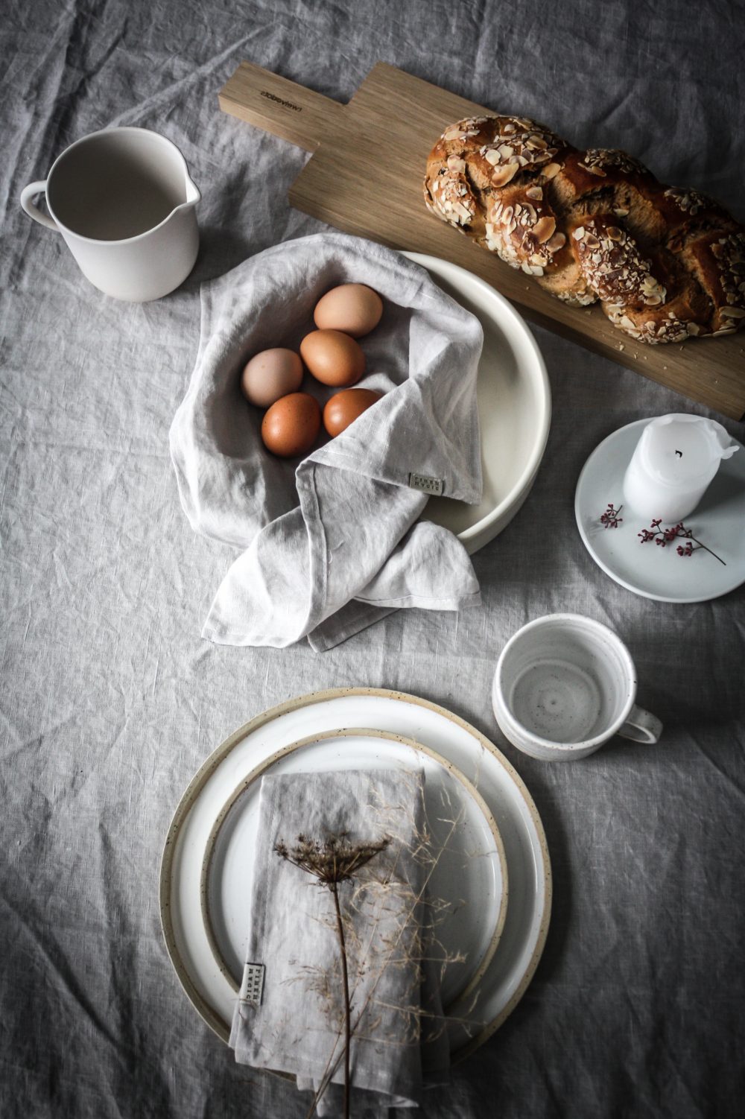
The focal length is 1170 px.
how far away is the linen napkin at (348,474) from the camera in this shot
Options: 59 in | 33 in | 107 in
33 in
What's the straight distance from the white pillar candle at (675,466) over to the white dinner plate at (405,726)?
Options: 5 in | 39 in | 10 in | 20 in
10 in
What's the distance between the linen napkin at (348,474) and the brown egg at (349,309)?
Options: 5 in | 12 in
5 in
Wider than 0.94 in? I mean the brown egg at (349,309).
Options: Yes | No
Yes
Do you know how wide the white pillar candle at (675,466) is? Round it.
2 in
